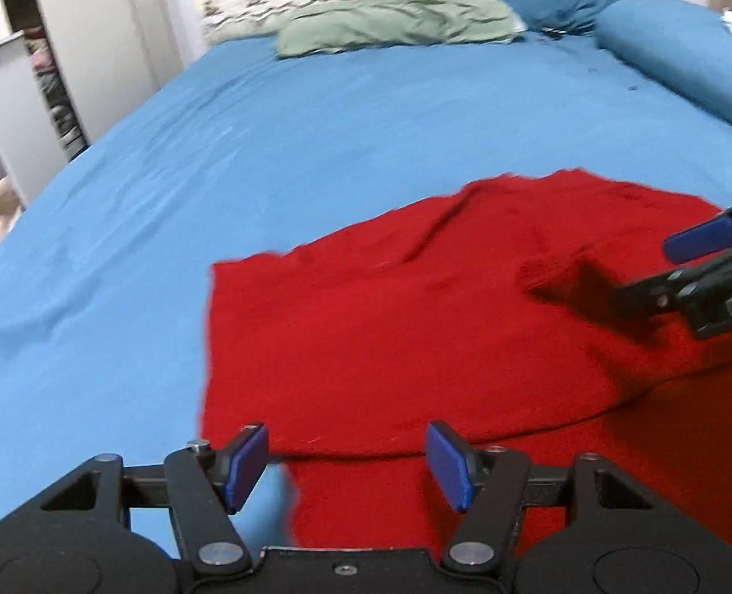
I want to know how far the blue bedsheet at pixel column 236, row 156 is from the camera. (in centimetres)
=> 46.5 cm or so.
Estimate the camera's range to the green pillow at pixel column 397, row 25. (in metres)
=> Depth: 0.917 m.
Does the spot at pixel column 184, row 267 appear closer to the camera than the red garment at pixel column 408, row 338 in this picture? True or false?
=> False.
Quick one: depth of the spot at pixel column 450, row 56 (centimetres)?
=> Looks like 80.5 cm.
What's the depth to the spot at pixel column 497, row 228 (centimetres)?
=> The spot at pixel column 497, row 228 sits about 30.2 cm away.
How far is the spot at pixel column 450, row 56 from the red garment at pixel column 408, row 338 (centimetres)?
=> The distance is about 81.5 cm.
